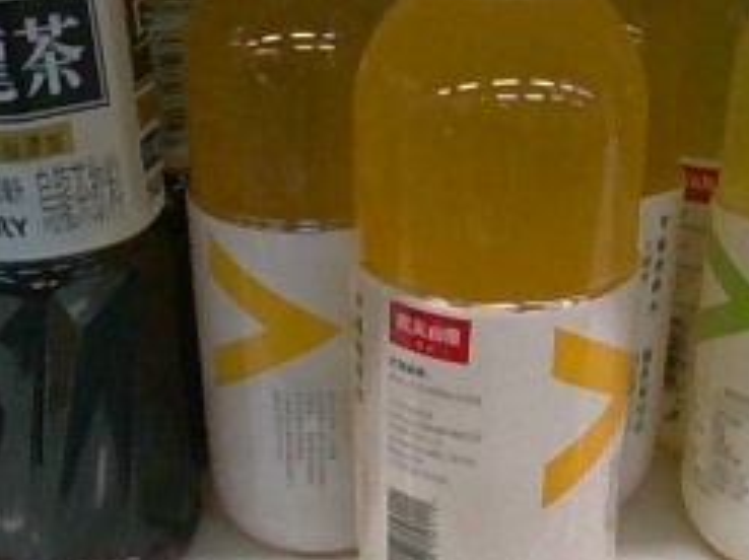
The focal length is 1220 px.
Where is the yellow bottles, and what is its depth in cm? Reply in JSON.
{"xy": [503, 266], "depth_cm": 24.9}
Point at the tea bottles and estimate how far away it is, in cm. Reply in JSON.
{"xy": [35, 266], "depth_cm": 27.8}
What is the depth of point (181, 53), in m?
0.314
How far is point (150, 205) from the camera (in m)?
0.293
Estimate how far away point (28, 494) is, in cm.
31.0
